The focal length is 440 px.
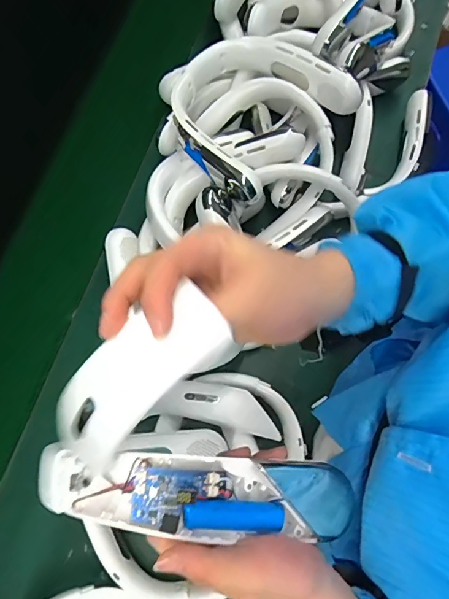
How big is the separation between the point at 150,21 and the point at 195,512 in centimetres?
93.4

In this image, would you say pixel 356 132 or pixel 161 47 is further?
pixel 161 47

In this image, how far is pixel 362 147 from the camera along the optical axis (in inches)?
24.75

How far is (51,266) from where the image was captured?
0.90 meters

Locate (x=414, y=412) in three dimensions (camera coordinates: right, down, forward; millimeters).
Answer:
(128, 76, 297)

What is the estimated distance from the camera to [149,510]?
280 millimetres

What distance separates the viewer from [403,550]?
26.2 centimetres

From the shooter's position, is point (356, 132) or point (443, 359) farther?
point (356, 132)

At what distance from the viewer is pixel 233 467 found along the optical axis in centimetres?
29.6

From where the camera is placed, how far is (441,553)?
9.32 inches

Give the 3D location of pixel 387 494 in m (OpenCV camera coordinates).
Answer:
(0.104, 0.124, 0.282)

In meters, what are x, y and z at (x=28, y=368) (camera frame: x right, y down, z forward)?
(-0.392, 0.138, 0.885)

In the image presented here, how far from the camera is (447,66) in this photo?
1.13m

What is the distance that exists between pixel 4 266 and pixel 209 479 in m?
0.74

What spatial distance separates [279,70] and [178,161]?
18.4 centimetres

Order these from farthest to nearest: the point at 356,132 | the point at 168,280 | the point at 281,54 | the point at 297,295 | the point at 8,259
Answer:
1. the point at 8,259
2. the point at 356,132
3. the point at 281,54
4. the point at 297,295
5. the point at 168,280

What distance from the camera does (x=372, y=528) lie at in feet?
0.96

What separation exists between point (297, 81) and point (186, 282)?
0.46m

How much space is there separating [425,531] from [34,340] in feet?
2.66

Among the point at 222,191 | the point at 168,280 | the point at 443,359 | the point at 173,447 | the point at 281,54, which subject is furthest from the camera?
the point at 281,54

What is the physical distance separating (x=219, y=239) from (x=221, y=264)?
0.01 m

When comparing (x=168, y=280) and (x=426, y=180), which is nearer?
(x=168, y=280)

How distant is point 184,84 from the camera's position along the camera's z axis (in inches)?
21.53
